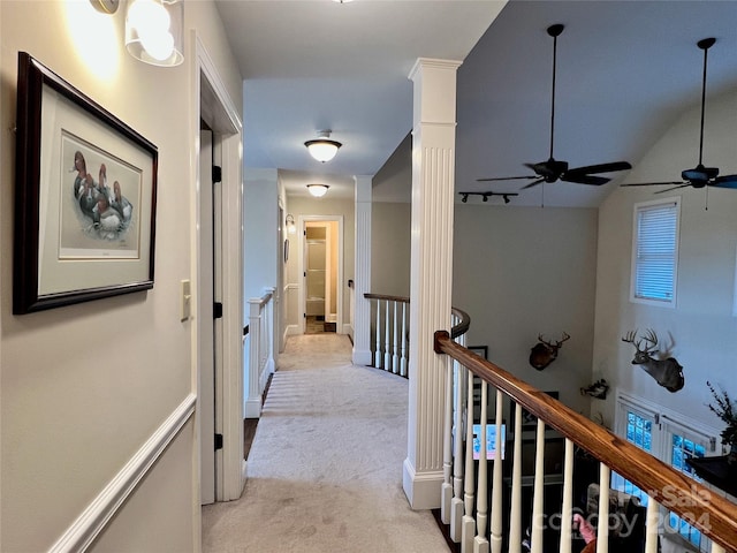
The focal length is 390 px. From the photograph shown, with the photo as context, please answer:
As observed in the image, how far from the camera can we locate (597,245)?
21.2 feet

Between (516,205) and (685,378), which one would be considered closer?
(685,378)

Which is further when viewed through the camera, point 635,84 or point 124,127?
point 635,84

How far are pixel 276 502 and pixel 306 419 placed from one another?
3.58 feet

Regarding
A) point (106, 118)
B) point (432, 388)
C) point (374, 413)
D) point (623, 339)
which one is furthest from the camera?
point (623, 339)

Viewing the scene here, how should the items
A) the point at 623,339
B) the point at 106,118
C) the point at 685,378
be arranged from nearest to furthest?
the point at 106,118 < the point at 685,378 < the point at 623,339

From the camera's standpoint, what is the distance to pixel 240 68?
82.9 inches

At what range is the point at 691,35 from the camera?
3.08 meters

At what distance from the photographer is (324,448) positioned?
2.66 metres

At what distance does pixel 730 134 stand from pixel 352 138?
4.11 metres

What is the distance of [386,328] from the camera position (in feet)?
16.1

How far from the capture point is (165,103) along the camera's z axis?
3.61ft

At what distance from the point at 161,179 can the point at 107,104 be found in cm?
30

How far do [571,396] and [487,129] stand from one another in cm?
453

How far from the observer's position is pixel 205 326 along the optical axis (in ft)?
6.59

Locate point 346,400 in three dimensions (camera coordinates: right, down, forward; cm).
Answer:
(-21, 114, 362)

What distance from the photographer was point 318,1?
155 cm

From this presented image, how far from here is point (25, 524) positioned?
601 mm

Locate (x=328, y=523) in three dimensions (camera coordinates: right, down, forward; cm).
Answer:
(-19, 120, 191)

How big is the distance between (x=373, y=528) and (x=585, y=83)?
4139 mm

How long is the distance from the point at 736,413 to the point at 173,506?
536 cm

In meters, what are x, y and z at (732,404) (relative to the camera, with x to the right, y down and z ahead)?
(3.87, 1.36, 4.18)

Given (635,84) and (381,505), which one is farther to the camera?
(635,84)
